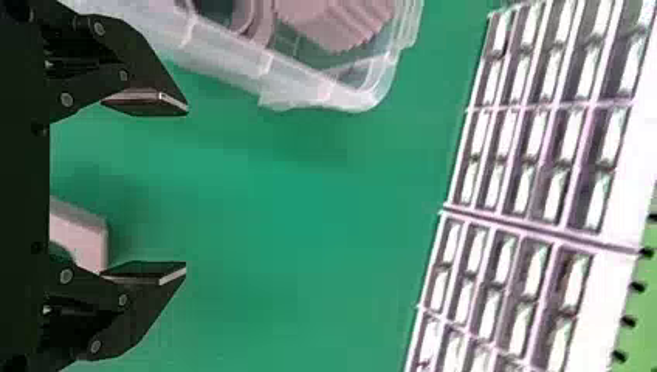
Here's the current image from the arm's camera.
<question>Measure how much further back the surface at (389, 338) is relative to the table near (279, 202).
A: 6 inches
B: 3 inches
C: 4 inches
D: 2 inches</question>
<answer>A</answer>
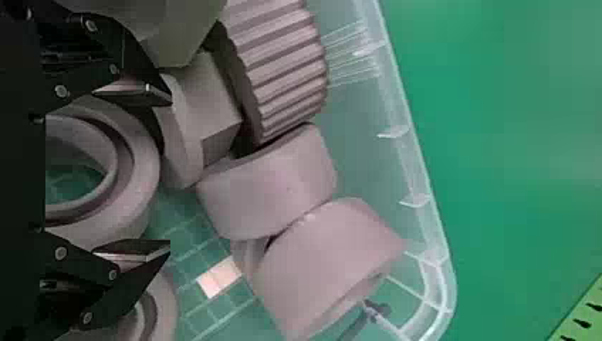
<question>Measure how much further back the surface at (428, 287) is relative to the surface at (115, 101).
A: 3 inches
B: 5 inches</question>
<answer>A</answer>
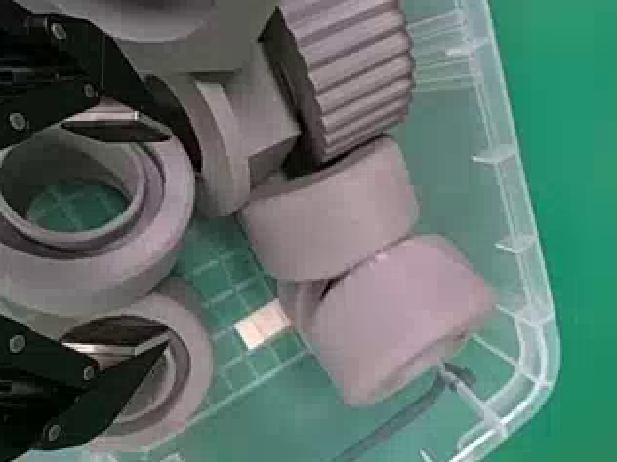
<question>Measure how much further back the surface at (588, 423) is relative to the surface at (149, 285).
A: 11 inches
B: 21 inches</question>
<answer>A</answer>
